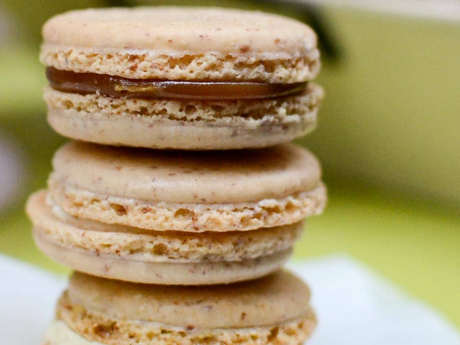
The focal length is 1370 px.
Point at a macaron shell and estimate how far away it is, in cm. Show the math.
Pixel: (183, 120)
Edges: (48, 120), (316, 120)
Apparent span = 316 − 48 = 268 px
Actual span ≈ 4.3 cm
Depth = focal length × actual span / apparent span = 1370 × 4.3 / 268 = 22.0 cm
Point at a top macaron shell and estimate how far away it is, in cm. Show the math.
Pixel: (183, 63)
Edges: (43, 63), (320, 87)
Apparent span = √((320 − 43)² + (87 − 63)²) = 278 px
Actual span ≈ 4.5 cm
Depth = focal length × actual span / apparent span = 1370 × 4.5 / 278 = 22.2 cm
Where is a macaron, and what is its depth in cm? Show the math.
Pixel: (176, 212)
Edges: (29, 215), (323, 205)
Apparent span = √((323 − 29)² + (215 − 205)²) = 294 px
Actual span ≈ 4.8 cm
Depth = focal length × actual span / apparent span = 1370 × 4.8 / 294 = 22.4 cm
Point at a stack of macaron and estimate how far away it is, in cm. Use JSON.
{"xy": [178, 207], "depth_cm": 21.9}
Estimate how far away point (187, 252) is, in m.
0.222
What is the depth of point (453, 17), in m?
0.312
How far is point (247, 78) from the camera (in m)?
0.218
